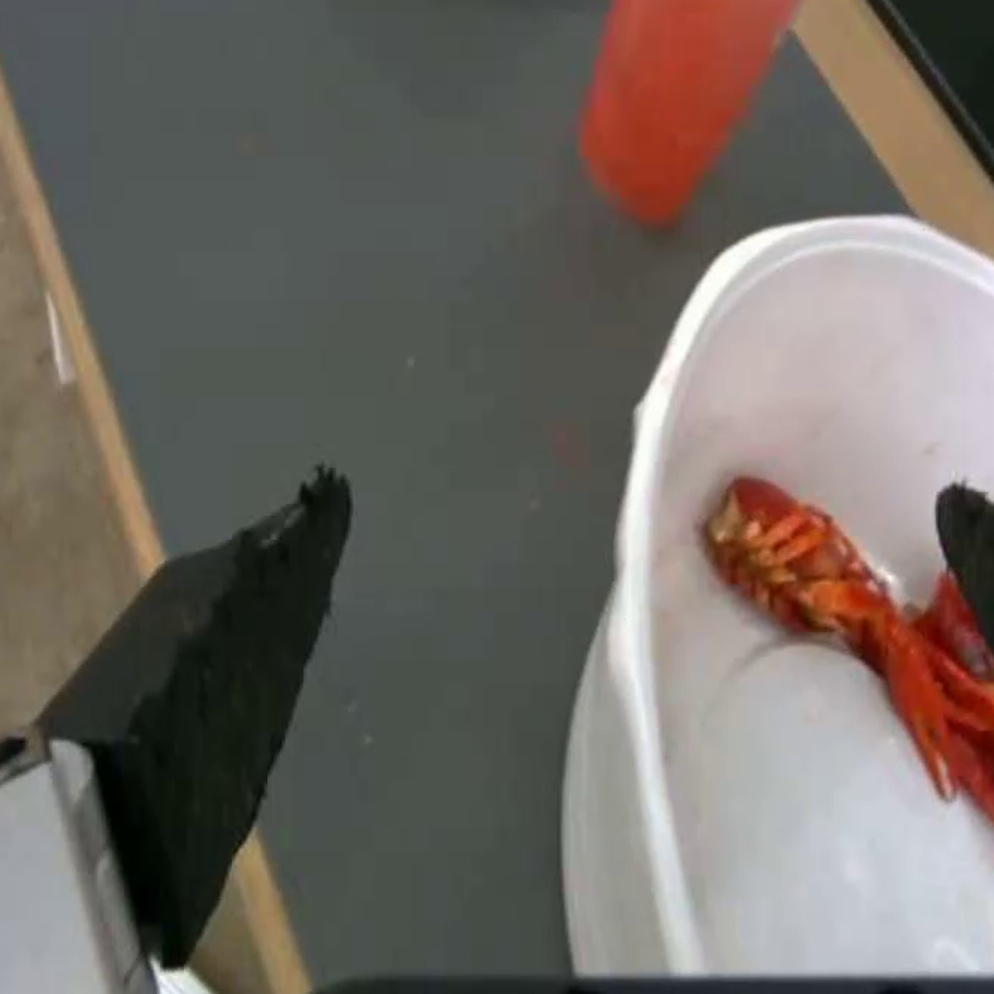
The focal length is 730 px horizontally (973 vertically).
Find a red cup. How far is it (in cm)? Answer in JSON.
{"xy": [692, 30], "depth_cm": 25.2}
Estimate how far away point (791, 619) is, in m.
0.239
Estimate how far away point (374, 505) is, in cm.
20.8
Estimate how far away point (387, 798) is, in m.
0.179
